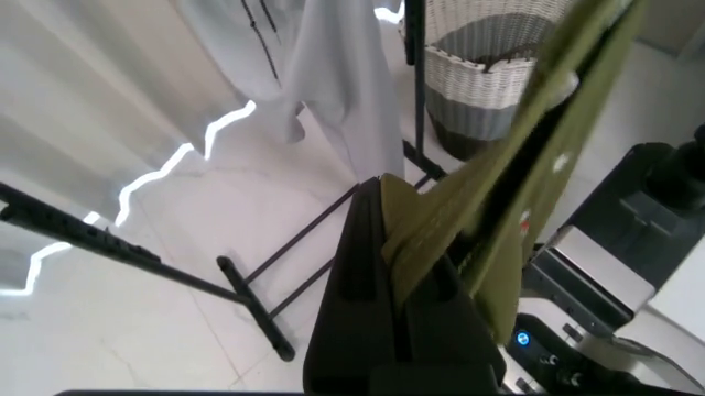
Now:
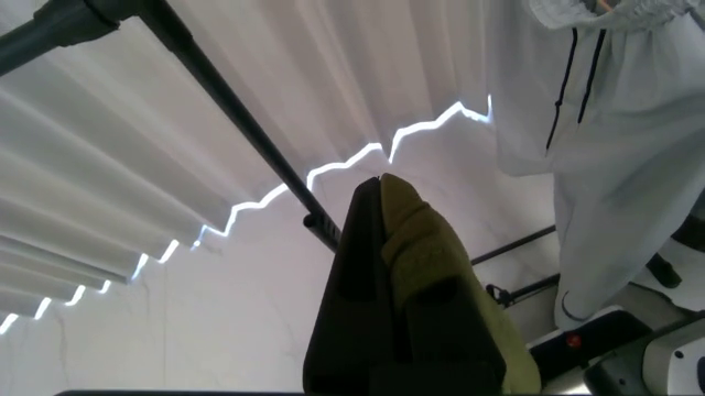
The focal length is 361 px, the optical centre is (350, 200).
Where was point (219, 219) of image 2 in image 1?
[16, 275]
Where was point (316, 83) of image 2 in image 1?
[83, 87]
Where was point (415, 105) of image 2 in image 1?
[217, 96]
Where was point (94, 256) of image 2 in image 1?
out of view
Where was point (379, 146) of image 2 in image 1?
[191, 146]
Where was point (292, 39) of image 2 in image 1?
[21, 36]
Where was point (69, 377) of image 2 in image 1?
out of view
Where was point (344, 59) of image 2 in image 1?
[105, 55]
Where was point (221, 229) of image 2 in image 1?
[21, 286]
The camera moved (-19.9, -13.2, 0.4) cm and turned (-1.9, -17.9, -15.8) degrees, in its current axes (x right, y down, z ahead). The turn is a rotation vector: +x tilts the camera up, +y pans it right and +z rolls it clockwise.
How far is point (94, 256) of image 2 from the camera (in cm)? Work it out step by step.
Match in image 1: out of view, so can't triangulate
Depth ≈ 144.6 cm
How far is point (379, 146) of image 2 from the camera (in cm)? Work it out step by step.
Match in image 1: (191, 146)
Lens distortion: small
Without the rotation = (191, 146) rotated by (1.9, 17.9, 15.8) degrees = (331, 115)
Shift in x = 331 - 379 = -48 px
Pixels from centre = 331 - 350 = -19 px
Depth = (focal length · move right - pixels from centre · move ahead) / shift = (361 · (-19.9) - (-19) · 0.4) / (-48) = (-7183.9 - (-7.6)) / (-48) = -7176.3 / (-48) = 149.5 cm
